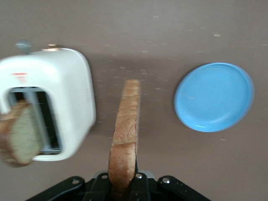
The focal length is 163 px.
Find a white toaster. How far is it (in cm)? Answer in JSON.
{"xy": [71, 84], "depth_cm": 32.2}
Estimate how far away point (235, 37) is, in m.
0.39
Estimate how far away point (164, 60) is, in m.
0.42
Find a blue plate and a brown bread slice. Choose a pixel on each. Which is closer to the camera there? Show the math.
Blue plate: at (213, 97), depth ≈ 44.5 cm
Brown bread slice: at (125, 121), depth ≈ 14.7 cm
Depths: 14.7 < 44.5
Closer to the camera: brown bread slice
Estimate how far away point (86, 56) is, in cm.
41.6
